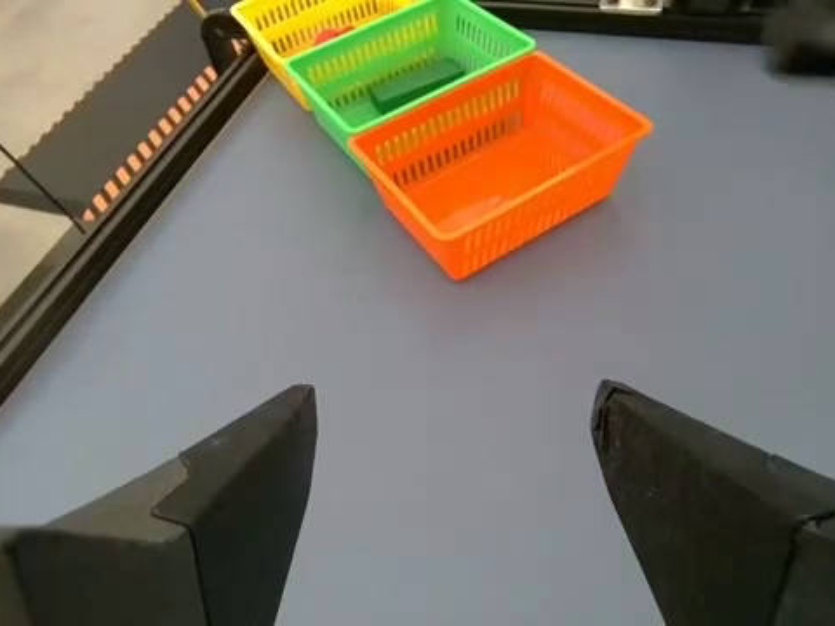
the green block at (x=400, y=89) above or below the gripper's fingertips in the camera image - Above
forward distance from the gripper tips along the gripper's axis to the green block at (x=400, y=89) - 15 inches
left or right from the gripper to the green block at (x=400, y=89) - Left
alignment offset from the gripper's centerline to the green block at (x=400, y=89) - Left: 1 inch / up: 3 inches
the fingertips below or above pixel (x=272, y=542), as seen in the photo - Above
